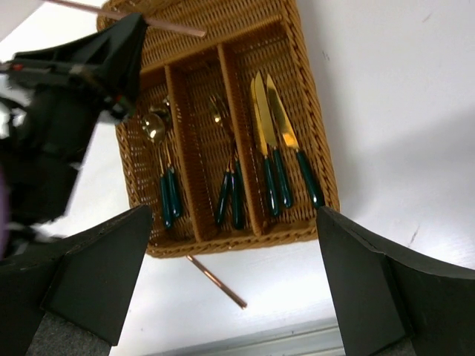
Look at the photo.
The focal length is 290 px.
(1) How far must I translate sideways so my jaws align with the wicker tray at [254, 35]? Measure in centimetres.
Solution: 1.8 cm right
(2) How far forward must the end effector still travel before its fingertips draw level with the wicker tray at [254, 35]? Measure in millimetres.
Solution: around 299 mm
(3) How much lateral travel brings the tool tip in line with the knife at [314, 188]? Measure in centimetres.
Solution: 9.6 cm right
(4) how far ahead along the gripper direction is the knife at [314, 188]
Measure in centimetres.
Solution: around 15.1 cm
